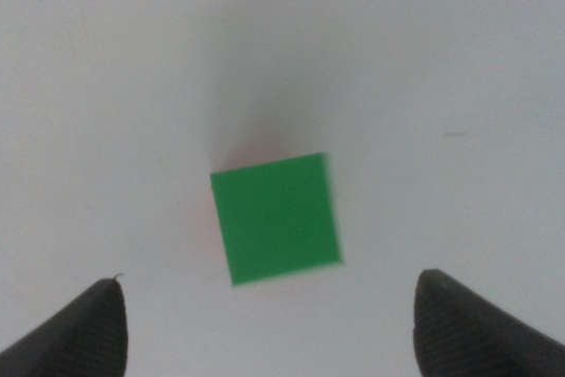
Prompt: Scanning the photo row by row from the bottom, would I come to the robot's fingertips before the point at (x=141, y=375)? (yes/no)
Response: No

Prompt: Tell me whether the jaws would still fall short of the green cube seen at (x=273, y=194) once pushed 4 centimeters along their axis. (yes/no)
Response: Yes

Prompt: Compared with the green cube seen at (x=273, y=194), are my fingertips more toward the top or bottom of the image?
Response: Bottom

